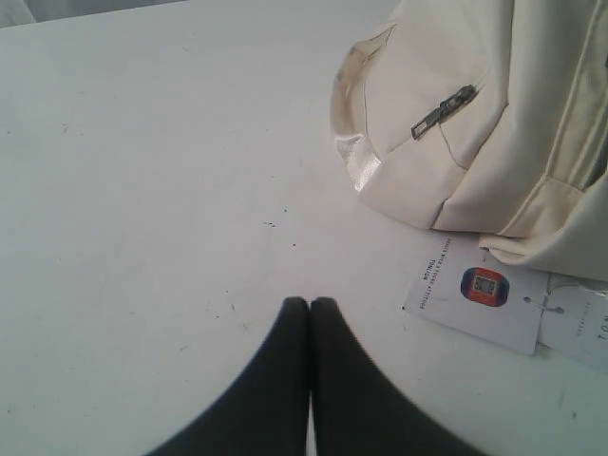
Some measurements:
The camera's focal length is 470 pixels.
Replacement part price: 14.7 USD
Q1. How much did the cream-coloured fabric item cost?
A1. I can't tell from the picture.

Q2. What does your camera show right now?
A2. A white, scuffed surface with a cream-coloured fabric item at the upper right, two pale printed cards partly beneath it, one with a red emblem, and the dark tips of a gripper at the bottom.

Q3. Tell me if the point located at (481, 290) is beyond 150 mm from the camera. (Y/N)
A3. Y

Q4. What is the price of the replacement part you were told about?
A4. 14.7 USD

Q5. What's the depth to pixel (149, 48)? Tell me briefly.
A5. Close to 565 mm.

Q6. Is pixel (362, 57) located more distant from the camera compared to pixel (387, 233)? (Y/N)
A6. Y

